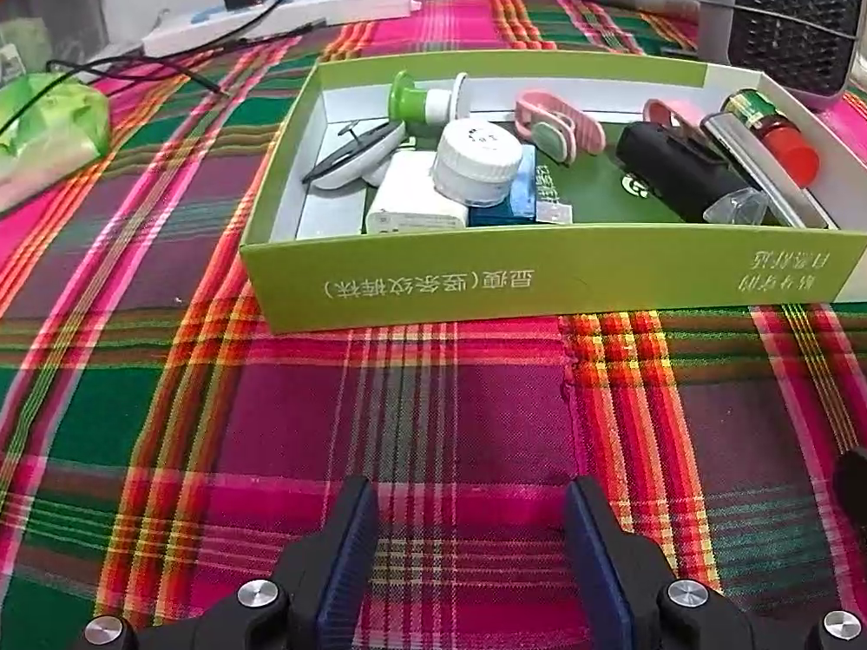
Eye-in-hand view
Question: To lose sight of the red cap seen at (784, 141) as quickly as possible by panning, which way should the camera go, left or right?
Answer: Left.

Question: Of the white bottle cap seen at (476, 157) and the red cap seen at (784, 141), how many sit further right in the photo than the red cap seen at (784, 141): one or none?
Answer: None.

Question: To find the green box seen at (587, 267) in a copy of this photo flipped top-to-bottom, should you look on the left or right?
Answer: Right.

